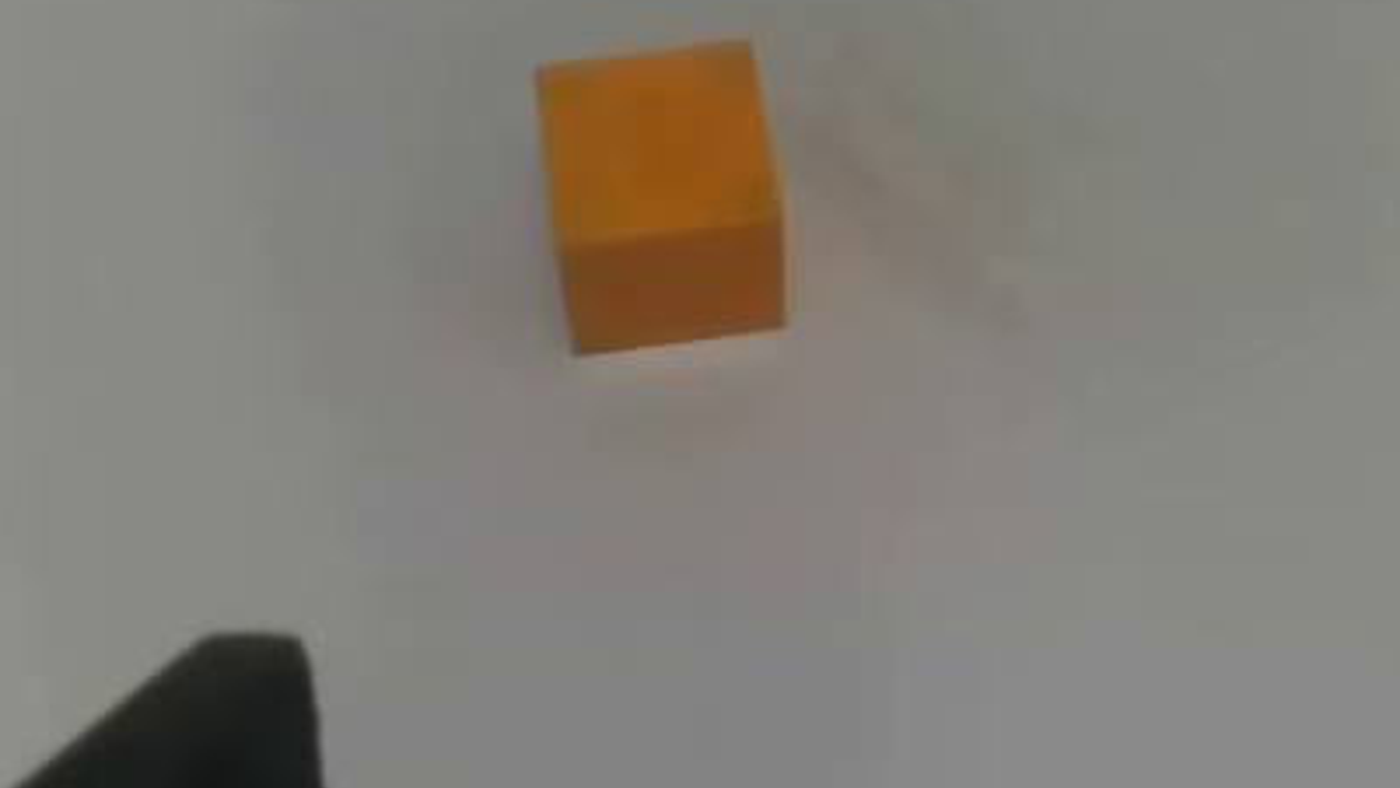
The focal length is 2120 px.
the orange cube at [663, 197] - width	38 mm
